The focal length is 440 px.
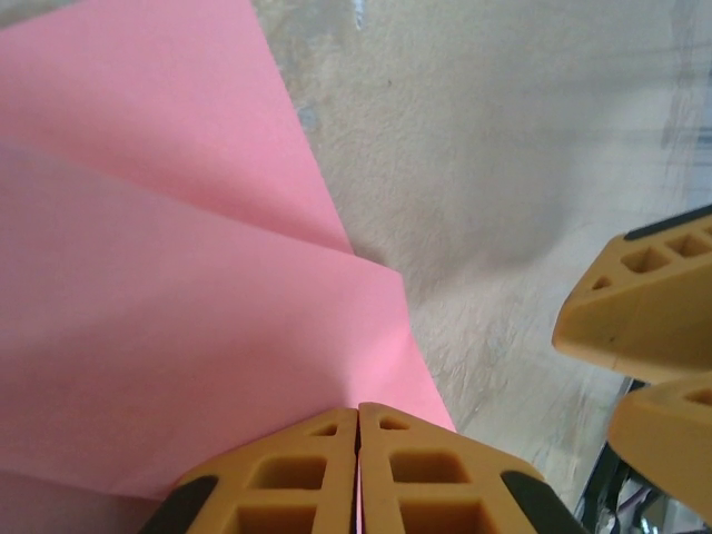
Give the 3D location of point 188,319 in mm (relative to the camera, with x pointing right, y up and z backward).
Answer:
(-24, -8, -63)

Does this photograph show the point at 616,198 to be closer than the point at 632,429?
No

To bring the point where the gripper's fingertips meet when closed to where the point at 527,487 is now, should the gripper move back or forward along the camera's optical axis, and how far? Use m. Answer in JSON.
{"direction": "back", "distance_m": 0.035}

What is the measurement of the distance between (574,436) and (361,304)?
259mm

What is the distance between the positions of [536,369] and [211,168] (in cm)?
17.9

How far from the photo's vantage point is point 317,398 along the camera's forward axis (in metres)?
0.085

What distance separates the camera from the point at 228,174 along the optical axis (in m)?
0.065

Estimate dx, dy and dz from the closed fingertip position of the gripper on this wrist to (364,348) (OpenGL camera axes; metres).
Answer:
(0.002, 0.016, -0.001)

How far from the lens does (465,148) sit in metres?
0.115

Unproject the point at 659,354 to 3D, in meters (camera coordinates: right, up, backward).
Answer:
(0.089, -0.026, -0.124)

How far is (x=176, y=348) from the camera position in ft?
0.203

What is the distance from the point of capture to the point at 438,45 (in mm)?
99

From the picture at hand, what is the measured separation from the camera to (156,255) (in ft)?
0.190

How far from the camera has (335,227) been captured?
3.30 inches

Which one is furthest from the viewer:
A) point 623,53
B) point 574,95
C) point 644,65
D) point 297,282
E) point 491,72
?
point 644,65

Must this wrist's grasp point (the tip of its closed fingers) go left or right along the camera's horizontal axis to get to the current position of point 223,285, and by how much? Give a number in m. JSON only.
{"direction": "left", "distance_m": 0.020}

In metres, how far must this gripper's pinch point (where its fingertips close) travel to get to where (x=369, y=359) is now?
0.014

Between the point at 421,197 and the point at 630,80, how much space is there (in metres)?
0.197

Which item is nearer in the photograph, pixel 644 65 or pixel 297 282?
pixel 297 282

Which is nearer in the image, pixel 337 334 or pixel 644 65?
pixel 337 334

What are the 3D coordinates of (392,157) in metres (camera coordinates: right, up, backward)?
(0.009, 0.023, -0.094)

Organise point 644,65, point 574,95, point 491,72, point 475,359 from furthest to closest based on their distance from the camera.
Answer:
point 644,65, point 574,95, point 475,359, point 491,72

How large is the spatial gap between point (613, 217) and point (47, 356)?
28.0 cm

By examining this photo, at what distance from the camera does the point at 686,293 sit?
0.113 m

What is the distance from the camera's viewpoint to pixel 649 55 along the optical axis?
248 mm

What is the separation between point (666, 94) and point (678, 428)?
0.319 m

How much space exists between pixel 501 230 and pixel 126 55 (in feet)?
0.387
